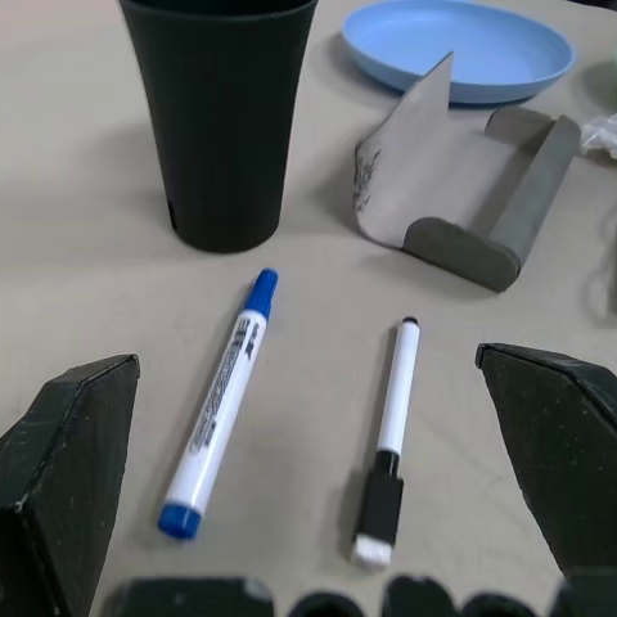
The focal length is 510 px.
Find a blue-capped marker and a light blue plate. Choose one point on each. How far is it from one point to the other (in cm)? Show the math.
Blue-capped marker: pixel (190, 489), depth ≈ 16.8 cm
Light blue plate: pixel (510, 57), depth ≈ 44.0 cm
Offset across the image ≈ 37.2 cm
Depth offset = 44.0 − 16.8 = 27.2 cm
Total distance = √(offset across the image² + depth offset²) = √(37.2² + 27.2²) = 46.1 cm
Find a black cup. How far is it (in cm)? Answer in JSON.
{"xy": [220, 61], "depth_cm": 18.4}
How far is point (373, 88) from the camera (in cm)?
39.0
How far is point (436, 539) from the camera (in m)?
0.172
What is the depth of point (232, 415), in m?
0.188
